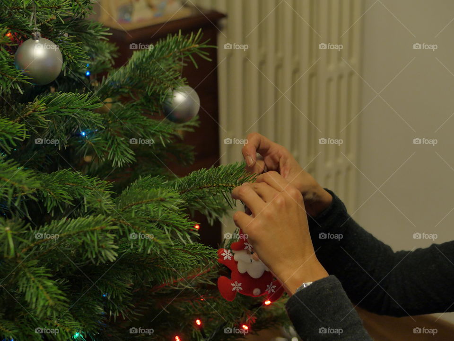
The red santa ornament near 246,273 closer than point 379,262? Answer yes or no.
Yes
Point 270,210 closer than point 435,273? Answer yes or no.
Yes
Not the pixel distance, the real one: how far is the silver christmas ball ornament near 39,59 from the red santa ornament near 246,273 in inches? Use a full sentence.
Taking depth into account, the silver christmas ball ornament near 39,59 and the red santa ornament near 246,273 are 15.0 in apart.
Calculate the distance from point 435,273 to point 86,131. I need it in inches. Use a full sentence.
Point 435,273 and point 86,131 sit about 23.9 in from each other.
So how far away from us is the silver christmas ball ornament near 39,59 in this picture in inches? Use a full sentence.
The silver christmas ball ornament near 39,59 has a depth from the camera of 32.9 in.
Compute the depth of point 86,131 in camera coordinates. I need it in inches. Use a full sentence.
The camera is separated from point 86,131 by 37.0 in.
